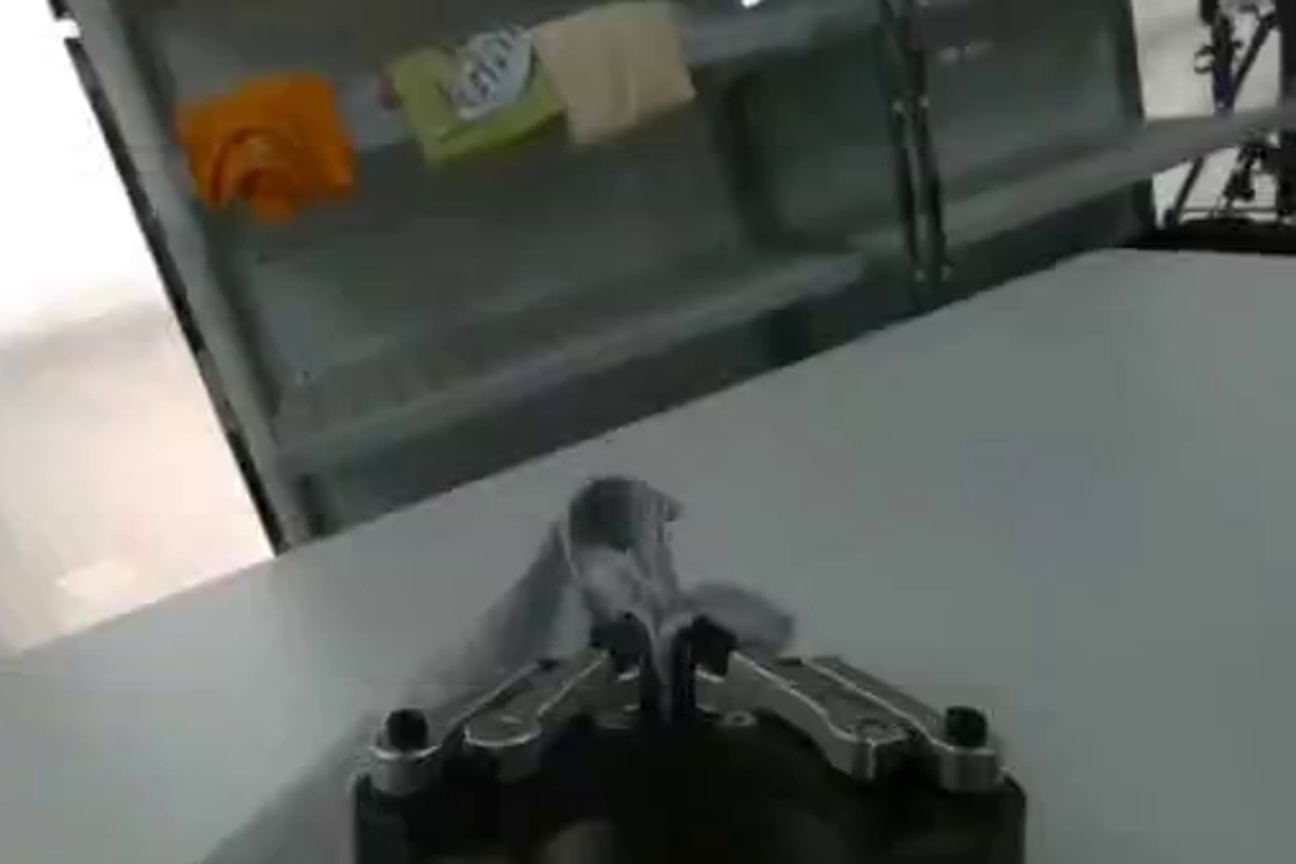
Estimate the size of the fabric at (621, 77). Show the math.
Real size ≈ 15.7 cm
Opposite edges: (600, 8), (636, 126)
Apparent size = √((636 - 600)² + (126 - 8)²) = 123 px
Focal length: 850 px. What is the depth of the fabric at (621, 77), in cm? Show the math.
Depth = focal length · real size / apparent size = 850 · 15.7 / 123 = 108.5 cm
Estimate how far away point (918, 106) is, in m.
1.154
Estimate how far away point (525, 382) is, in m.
1.153
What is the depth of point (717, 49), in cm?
117.2
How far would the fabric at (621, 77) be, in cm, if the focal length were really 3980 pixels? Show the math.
Depth = focal length · real size / apparent size = 3980 · 15.7 / 123 = 508.0 cm
